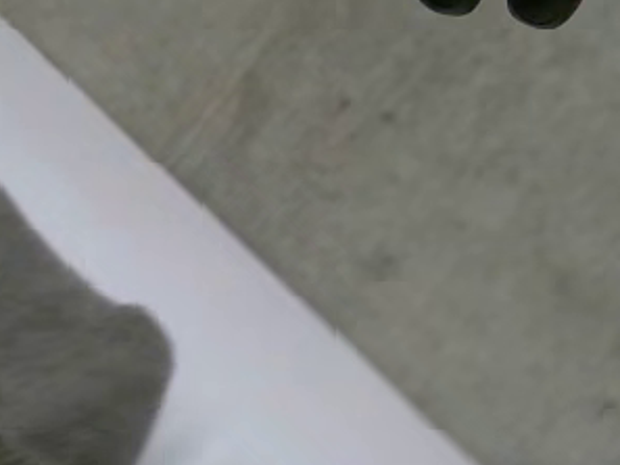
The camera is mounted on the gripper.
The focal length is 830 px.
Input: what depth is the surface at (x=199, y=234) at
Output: 692 mm
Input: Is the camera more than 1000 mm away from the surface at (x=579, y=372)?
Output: no
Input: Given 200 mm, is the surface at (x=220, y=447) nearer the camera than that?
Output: no
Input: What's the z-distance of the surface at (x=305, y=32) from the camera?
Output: 713 mm
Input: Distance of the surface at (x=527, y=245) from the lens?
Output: 667 mm
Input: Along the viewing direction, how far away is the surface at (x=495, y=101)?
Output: 668 mm
